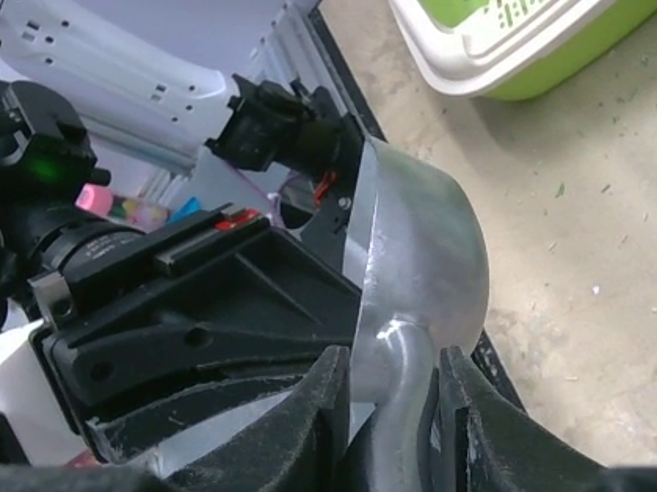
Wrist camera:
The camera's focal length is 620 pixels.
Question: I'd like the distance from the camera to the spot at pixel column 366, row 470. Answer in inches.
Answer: 4.2 inches.

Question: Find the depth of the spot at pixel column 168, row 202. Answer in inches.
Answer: 41.6 inches.

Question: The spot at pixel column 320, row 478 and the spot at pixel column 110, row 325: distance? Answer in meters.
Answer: 0.148 meters.

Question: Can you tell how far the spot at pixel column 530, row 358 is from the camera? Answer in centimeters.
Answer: 45.9 centimeters.

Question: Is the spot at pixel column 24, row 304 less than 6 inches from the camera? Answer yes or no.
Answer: No.

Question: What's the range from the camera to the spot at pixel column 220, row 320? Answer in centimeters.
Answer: 23.8 centimeters.

